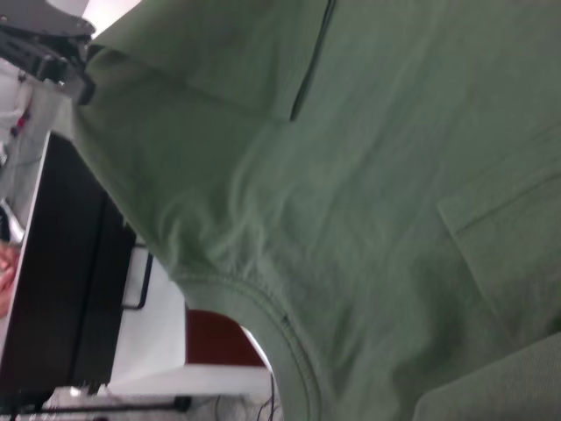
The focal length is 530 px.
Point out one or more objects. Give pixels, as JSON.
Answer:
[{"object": "collar", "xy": [279, 329]}]

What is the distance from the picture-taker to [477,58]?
26.0 cm

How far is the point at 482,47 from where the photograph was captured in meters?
0.259

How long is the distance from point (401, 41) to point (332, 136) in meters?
0.064

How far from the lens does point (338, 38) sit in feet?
1.082

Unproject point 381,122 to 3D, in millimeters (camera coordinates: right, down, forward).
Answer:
(52, -48, 288)

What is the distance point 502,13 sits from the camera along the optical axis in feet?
0.837

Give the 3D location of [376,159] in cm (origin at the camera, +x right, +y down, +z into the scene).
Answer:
(4.9, -2.8, 28.6)

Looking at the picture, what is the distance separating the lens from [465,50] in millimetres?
265

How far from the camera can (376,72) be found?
0.987ft

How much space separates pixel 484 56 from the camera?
25.7cm

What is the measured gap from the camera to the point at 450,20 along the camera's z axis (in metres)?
0.275
